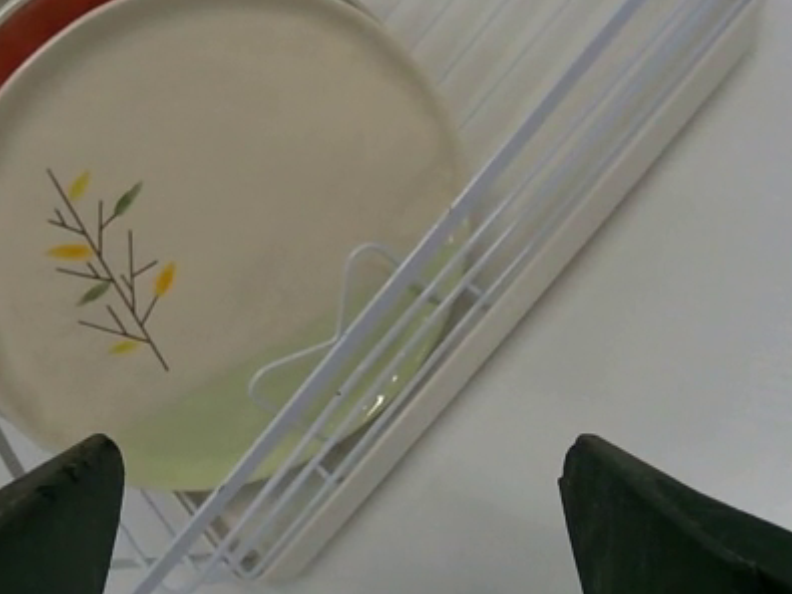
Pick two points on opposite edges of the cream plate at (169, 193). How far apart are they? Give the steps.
Actual size ≈ 19.7 cm
Edges: (4, 415), (344, 3)
Size in the image = √((344 − 4)² + (415 − 3)²) = 534 px
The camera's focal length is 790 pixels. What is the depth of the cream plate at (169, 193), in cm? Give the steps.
Depth = focal length × actual size ÷ size in the image = 790 × 19.7 ÷ 534 = 29.1 cm
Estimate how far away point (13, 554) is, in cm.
10.1
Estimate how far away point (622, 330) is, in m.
0.369
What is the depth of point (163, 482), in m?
0.336
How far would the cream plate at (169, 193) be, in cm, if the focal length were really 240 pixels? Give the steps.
Depth = focal length × actual size ÷ size in the image = 240 × 19.7 ÷ 534 = 8.9 cm
